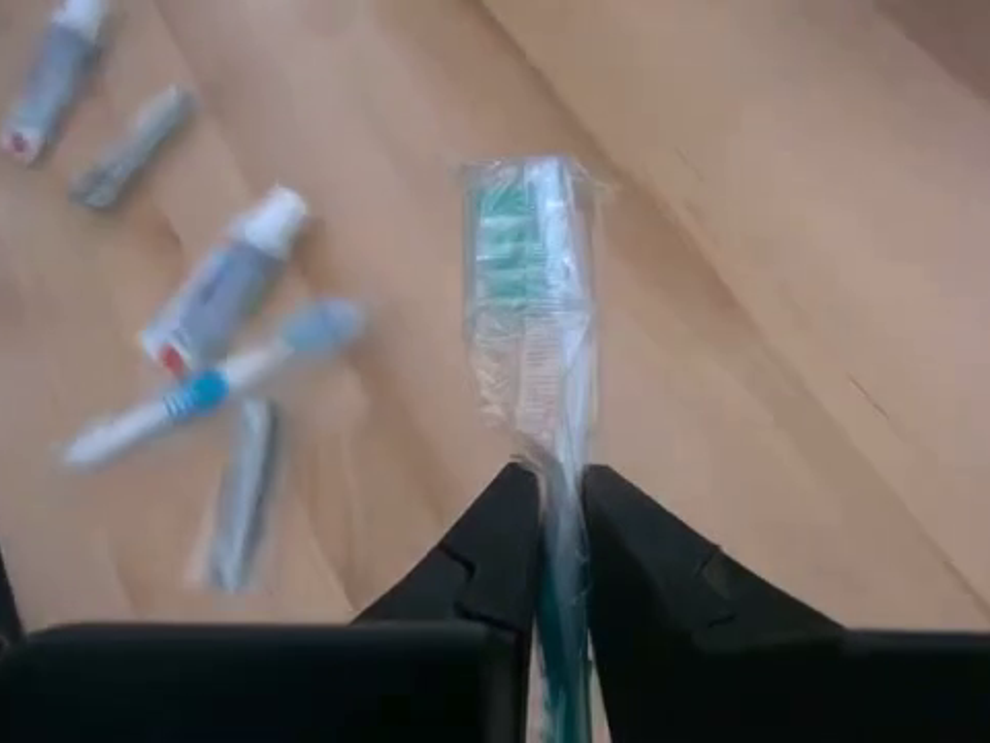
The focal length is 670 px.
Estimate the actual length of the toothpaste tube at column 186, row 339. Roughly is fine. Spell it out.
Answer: Ninety-seven millimetres
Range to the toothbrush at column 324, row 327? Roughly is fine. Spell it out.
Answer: Two hundred seventy-three millimetres
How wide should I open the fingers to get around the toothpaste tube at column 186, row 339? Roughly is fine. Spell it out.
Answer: Twenty-nine millimetres
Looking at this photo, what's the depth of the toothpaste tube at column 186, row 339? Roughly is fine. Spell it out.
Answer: Three hundred millimetres
